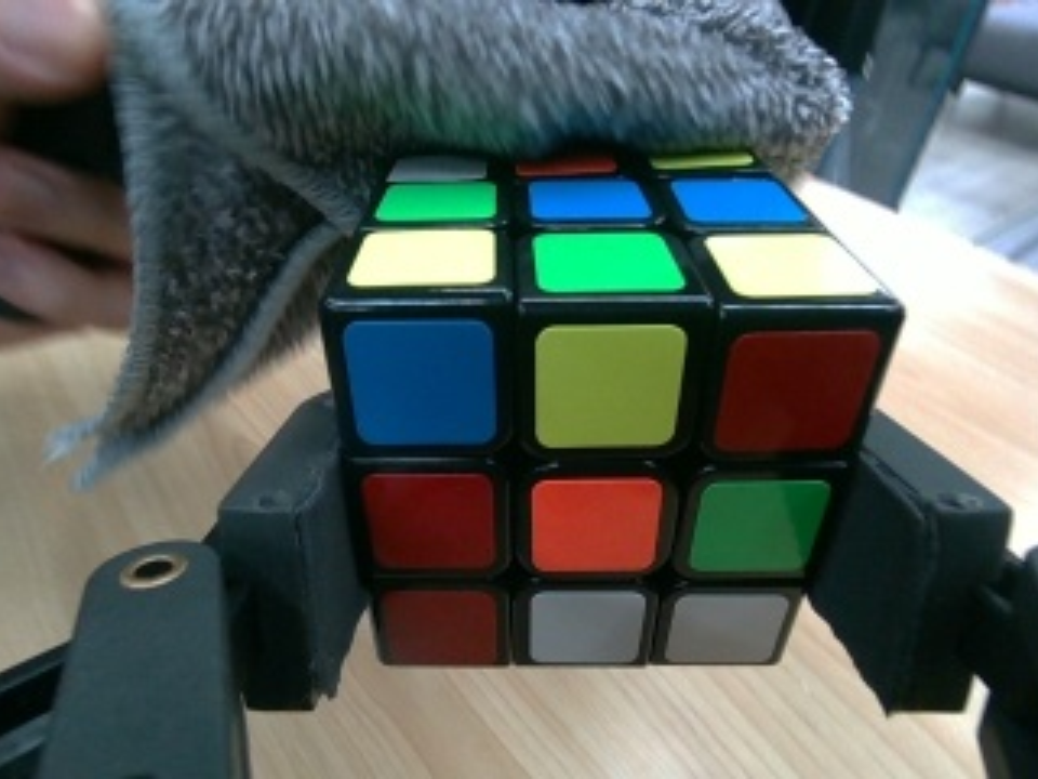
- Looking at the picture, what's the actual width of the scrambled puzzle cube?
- ~5.5 centimeters
